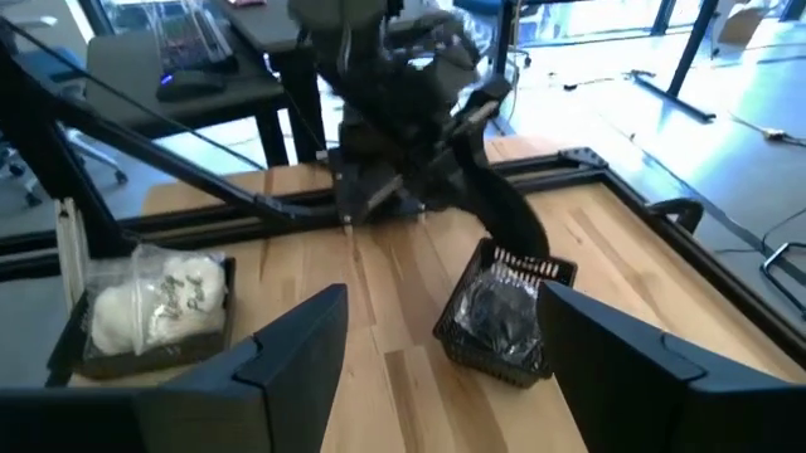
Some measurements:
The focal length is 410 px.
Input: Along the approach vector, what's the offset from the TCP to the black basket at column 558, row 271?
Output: 0.318 meters.
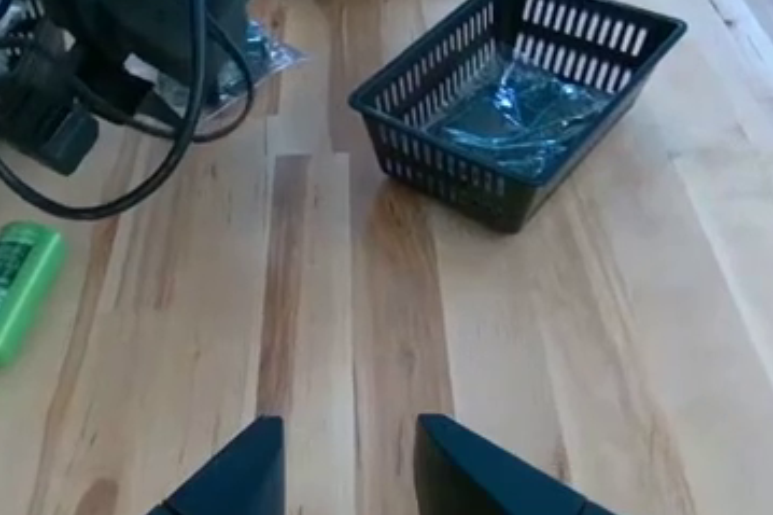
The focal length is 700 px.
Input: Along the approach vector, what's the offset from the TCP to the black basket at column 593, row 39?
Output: 0.335 meters.
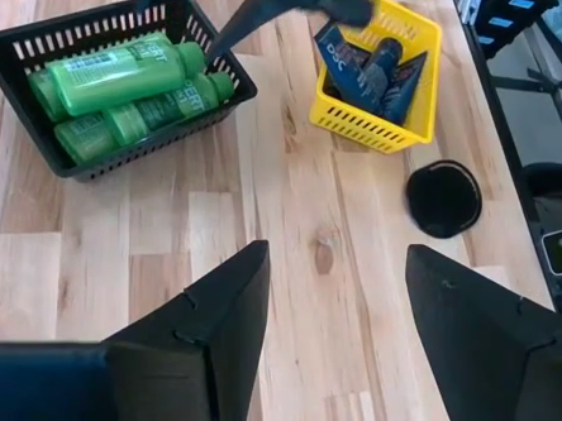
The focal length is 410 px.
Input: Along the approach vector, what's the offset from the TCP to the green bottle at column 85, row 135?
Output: 0.185 meters.
